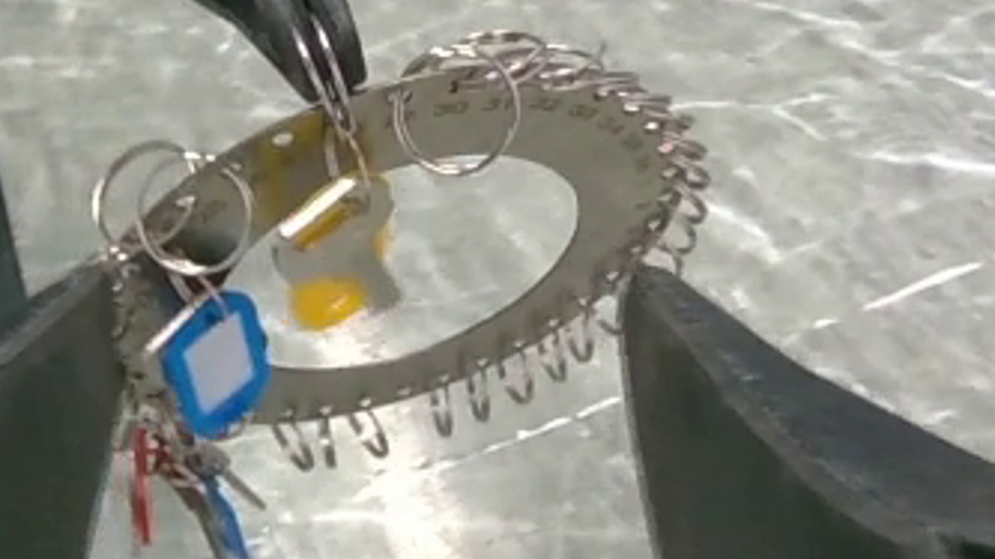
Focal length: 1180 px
Looking at the picture, what's the actual width of the blue key tag @ <216, 360>? A rough figure will do. 2 cm
Depth to the blue key tag @ <216, 360>, please. A rough figure will do. 21 cm
